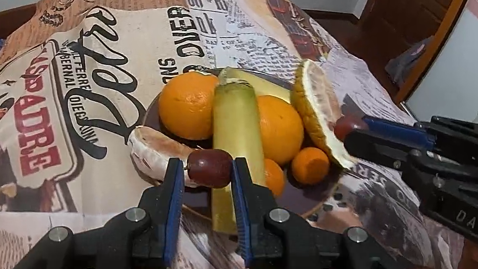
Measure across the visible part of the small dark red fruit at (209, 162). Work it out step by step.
Real size ≈ 1.8 cm
Opposite edges: (208, 187), (210, 149)
Size in pixels = √((210 - 208)² + (187 - 149)²) = 38 px
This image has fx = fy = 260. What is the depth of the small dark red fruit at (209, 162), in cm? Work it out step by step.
Depth = focal length · real size / size in pixels = 260 · 1.8 / 38 = 12.3 cm
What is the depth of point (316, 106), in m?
0.214
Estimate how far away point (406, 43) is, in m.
1.555
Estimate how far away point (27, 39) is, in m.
0.382
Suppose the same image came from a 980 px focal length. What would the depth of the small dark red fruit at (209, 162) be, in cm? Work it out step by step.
Depth = focal length · real size / size in pixels = 980 · 1.8 / 38 = 46.4 cm
